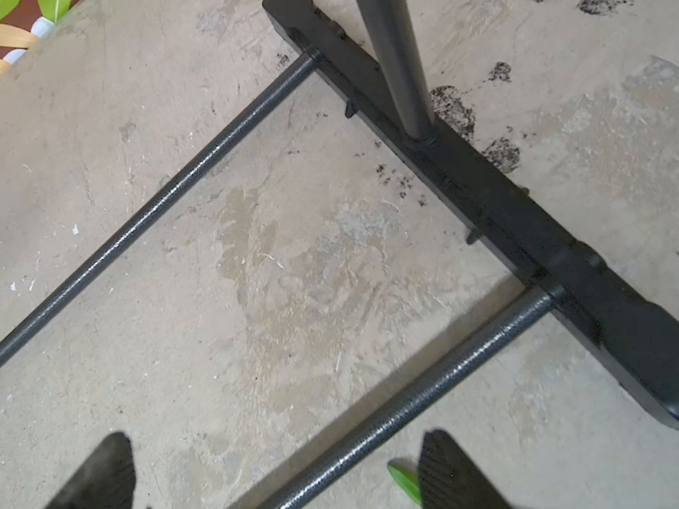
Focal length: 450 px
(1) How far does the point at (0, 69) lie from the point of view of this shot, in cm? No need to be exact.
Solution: 45
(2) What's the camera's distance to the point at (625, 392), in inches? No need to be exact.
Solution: 9
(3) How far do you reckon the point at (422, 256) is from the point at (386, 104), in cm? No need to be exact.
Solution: 8
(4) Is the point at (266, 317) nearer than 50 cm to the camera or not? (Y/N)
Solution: Y
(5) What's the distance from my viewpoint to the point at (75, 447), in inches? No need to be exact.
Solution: 11
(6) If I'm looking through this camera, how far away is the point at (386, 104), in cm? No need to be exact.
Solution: 25
